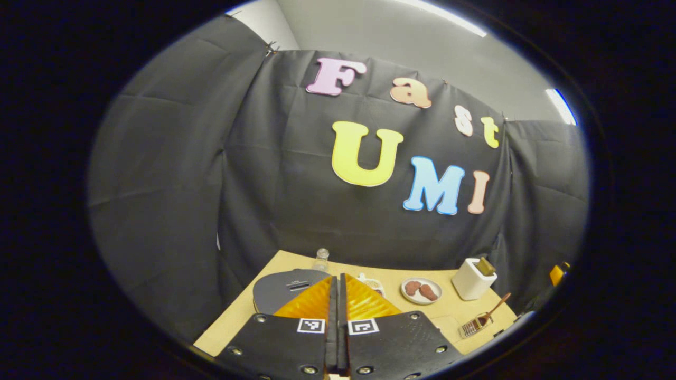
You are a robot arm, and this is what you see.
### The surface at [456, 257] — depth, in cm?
91.7 cm.

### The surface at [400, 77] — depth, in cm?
74.4 cm.

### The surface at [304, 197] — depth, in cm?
84.1 cm.

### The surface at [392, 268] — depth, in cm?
91.5 cm.

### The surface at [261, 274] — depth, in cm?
60.9 cm.

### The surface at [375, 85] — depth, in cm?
75.8 cm.

